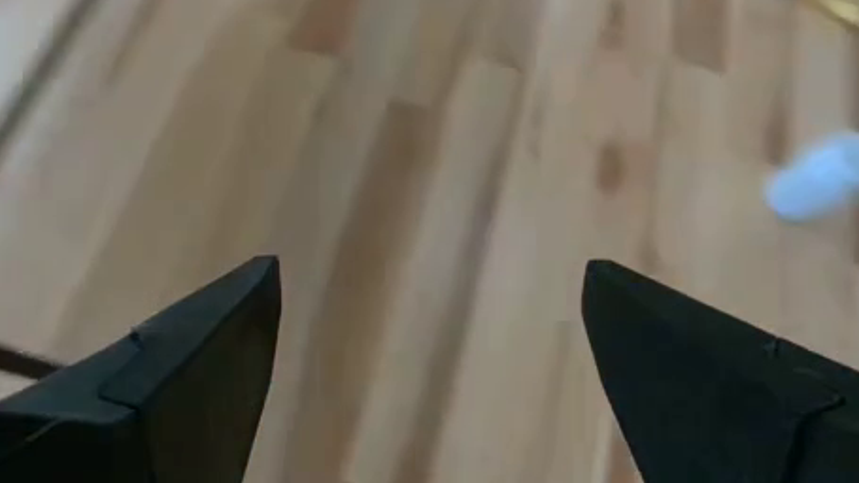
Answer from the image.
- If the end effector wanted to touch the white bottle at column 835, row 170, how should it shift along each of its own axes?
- right 23.9 cm, down 5.4 cm and forward 22.5 cm
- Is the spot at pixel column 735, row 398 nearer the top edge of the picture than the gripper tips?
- no
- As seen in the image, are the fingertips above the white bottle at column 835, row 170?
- no
